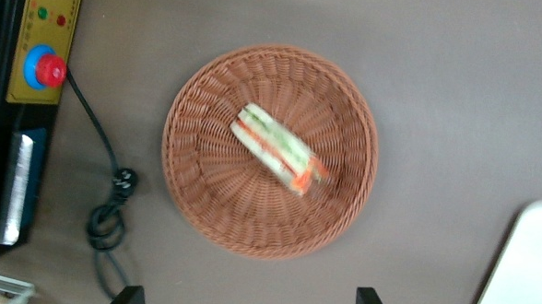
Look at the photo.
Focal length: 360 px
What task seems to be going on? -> The robot seems to be picking up a sandwich-like item from a wicker basket or placing it there.
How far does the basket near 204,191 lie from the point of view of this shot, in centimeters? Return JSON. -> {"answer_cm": 53.2}
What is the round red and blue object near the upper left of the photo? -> It looks like a red push button with a blue ring, on a yellow panel.
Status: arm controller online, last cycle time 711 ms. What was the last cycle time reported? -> 711 ms
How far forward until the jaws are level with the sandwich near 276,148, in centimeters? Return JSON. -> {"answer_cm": 28.3}
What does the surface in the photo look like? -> A plain grey, flat surface
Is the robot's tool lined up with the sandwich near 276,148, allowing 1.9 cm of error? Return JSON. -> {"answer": false}
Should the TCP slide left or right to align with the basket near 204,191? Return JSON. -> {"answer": "left"}
